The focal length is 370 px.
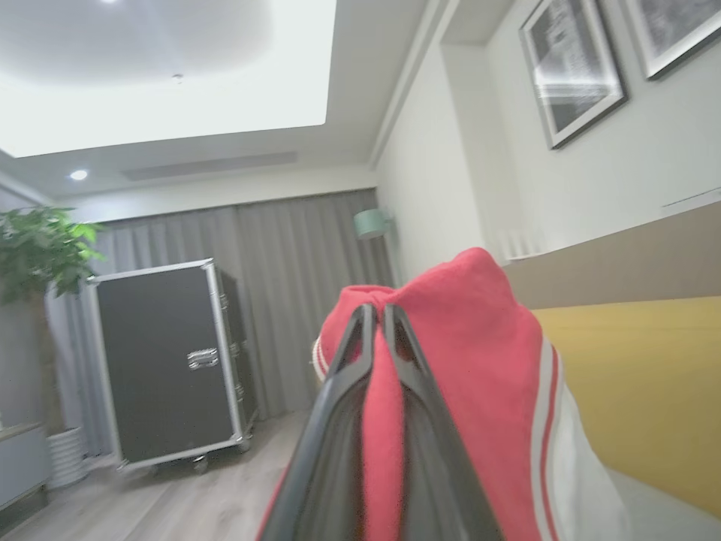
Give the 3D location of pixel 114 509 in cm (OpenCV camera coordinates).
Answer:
(-129.1, 125.1, 186.0)

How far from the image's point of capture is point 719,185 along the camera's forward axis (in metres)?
0.99

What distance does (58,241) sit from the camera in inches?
97.75

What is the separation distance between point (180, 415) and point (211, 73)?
2.10 metres

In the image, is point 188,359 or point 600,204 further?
point 188,359

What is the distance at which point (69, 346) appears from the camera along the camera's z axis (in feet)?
10.01

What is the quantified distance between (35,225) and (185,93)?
134.8 centimetres

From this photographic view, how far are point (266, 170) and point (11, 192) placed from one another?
1.97m

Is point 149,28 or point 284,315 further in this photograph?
point 284,315

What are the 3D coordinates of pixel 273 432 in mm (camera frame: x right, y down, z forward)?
(-673, 1252, 2798)

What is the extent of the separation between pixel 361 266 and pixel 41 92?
2639mm

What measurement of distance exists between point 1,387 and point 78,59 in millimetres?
2070

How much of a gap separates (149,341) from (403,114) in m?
2.30

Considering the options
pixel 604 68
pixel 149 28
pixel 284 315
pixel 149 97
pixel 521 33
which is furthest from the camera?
pixel 284 315

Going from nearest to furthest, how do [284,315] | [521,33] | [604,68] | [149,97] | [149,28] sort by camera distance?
[604,68], [521,33], [149,28], [149,97], [284,315]

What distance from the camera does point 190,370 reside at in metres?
2.25

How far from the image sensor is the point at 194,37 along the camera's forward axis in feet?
6.75

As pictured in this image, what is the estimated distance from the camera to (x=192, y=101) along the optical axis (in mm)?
2547

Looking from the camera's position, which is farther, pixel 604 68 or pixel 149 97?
pixel 149 97

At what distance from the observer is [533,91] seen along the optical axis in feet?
5.66

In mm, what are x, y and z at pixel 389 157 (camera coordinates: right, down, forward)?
(258, -989, 3265)

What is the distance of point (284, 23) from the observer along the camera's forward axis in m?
2.06

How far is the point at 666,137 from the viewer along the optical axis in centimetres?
113.8
